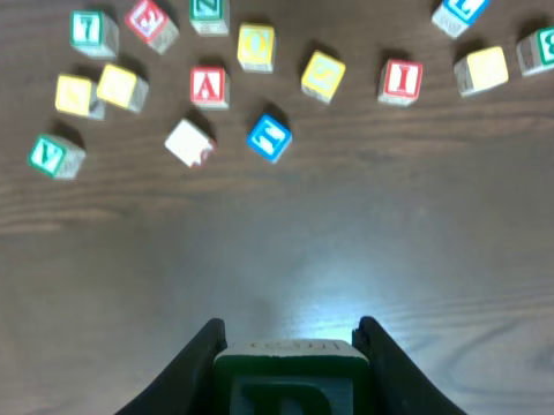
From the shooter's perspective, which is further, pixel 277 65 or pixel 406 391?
pixel 277 65

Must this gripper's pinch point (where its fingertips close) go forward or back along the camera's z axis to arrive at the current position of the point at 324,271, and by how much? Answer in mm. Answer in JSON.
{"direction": "forward", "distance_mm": 270}

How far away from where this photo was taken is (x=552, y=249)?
1.149 feet

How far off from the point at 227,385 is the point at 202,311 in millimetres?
319

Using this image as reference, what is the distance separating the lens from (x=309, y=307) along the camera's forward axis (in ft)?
1.212

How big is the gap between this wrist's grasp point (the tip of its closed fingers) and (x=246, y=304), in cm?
28.6

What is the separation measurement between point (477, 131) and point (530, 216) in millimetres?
95

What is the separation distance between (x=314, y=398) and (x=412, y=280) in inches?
12.51

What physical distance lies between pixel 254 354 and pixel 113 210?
33.9 cm

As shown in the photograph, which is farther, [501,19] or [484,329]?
[484,329]

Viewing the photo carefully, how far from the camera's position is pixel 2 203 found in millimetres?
380

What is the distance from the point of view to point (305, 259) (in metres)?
0.366

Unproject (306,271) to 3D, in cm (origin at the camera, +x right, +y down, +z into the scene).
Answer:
(2.9, 6.3, 36.6)

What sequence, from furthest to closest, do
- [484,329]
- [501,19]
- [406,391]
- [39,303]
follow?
[39,303], [484,329], [501,19], [406,391]

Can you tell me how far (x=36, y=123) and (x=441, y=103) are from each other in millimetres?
391

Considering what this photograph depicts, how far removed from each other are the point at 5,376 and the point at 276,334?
0.290 m

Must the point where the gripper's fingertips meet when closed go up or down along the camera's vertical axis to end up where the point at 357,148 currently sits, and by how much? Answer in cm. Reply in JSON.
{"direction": "up", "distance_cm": 9.0}

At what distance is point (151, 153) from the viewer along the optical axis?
1.201 feet

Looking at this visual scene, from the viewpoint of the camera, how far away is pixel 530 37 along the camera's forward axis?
1.030ft

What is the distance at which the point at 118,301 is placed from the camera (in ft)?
1.249

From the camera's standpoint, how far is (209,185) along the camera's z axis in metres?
0.365

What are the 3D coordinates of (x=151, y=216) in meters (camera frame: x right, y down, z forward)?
(-0.123, 0.009, 0.371)

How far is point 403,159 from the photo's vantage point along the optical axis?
0.352 metres

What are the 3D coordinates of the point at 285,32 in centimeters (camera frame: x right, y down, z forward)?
(0.8, -16.3, 34.9)

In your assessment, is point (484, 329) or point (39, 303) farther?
point (39, 303)

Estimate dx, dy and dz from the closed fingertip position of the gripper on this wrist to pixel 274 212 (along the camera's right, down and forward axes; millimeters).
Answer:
(-4, -29, 268)

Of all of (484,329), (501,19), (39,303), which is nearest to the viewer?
(501,19)
